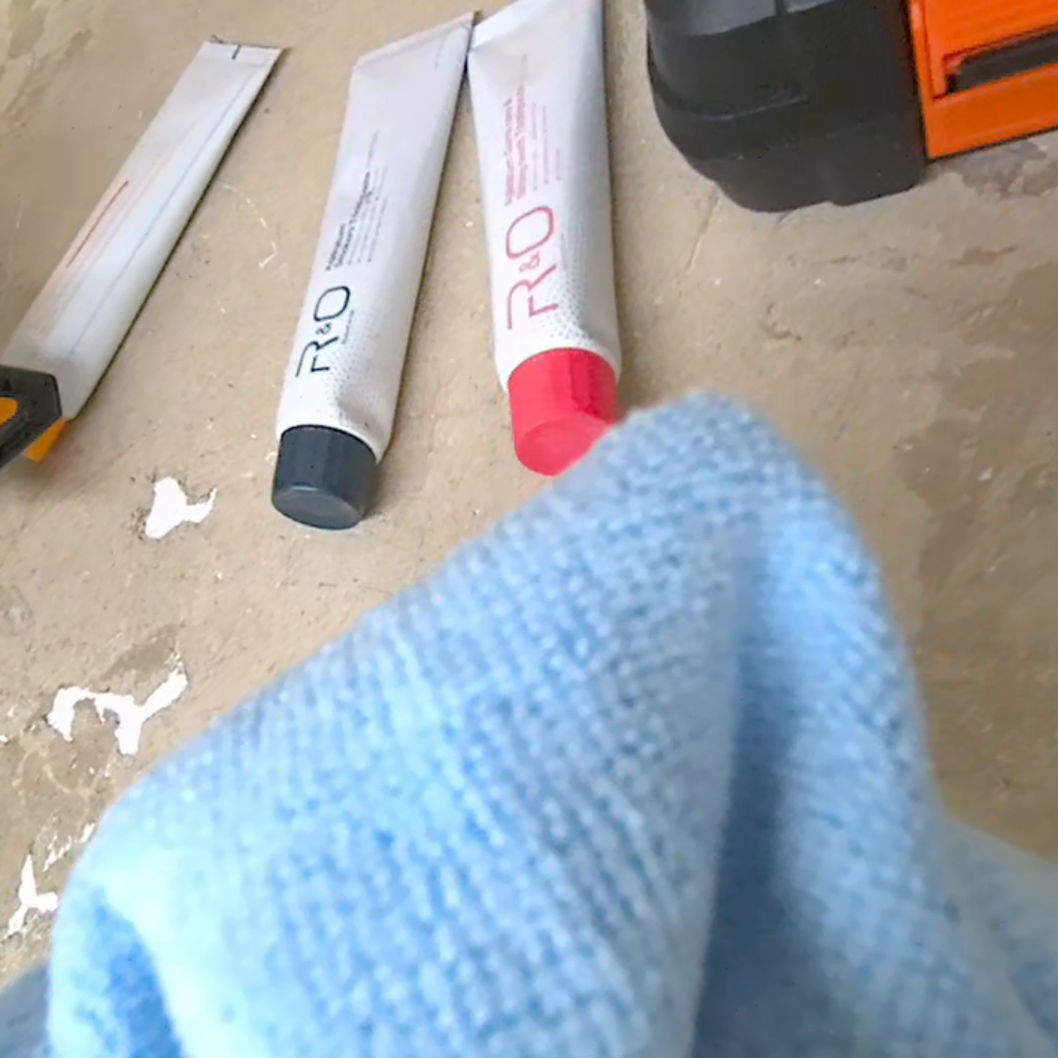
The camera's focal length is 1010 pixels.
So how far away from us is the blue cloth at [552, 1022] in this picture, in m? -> around 0.064 m
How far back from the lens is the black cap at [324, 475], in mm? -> around 280 mm
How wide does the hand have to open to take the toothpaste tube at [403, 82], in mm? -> around 34 mm
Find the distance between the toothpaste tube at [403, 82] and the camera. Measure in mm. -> around 334 mm
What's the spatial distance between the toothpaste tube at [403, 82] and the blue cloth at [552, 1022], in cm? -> around 32.5 cm
